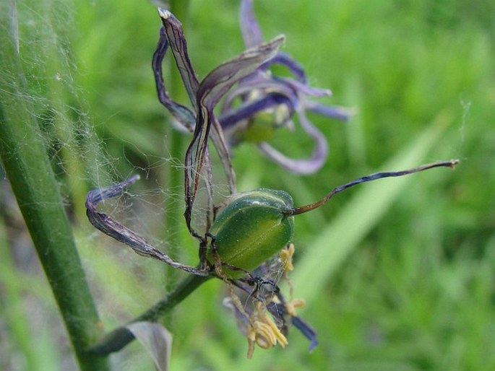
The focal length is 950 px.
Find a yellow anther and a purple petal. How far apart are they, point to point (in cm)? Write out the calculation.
Yellow anther: pixel (263, 330), depth ~ 10.5 cm
Purple petal: pixel (208, 117), depth ~ 9.9 cm
Offset across the image ~ 2.4 cm
Depth offset = 10.5 - 9.9 = 0.6 cm
Distance = sqrt(offset across the image**2 + depth offset**2) = sqrt(2.4**2 + 0.6**2) = 2.5 cm
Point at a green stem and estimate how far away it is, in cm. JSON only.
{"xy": [148, 315], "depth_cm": 11.0}
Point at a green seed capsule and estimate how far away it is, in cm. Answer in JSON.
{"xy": [252, 229], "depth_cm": 9.6}
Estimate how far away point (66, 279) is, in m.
0.11
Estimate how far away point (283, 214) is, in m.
0.10
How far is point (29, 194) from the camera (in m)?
0.10
